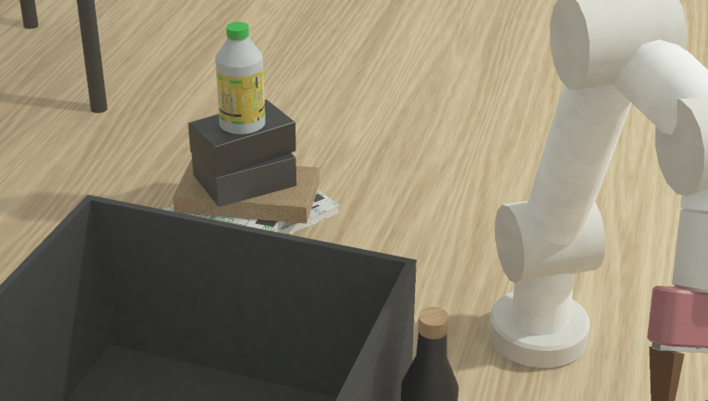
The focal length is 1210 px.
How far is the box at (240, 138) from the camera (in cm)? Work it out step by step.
Physical size ≈ 15.1 cm
Edge pixels: (192, 153), (295, 122)
Size in the image = √((295 − 192)² + (153 − 122)²) = 108 px
Depth = focal length × physical size / size in the image = 1210 × 15.1 / 108 = 169.2 cm
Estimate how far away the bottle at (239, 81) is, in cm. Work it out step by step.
Physical size ≈ 15.3 cm
Edge pixels: (237, 21), (242, 132)
Size in the image = √((242 − 237)² + (132 − 21)²) = 111 px
Depth = focal length × physical size / size in the image = 1210 × 15.3 / 111 = 166.8 cm
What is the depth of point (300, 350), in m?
1.419
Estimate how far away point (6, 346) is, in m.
1.280
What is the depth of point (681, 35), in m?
1.173
